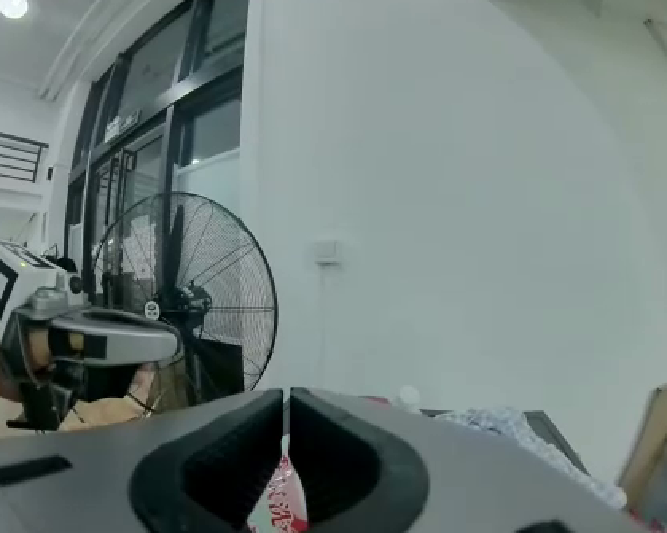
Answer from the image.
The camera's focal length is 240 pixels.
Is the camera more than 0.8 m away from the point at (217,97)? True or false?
true

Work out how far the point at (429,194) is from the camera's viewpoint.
0.762 m

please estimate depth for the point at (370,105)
0.811 m

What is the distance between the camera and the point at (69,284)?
0.138 m

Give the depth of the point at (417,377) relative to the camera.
0.750 m

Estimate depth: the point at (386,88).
0.796 m

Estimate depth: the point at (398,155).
0.786 m

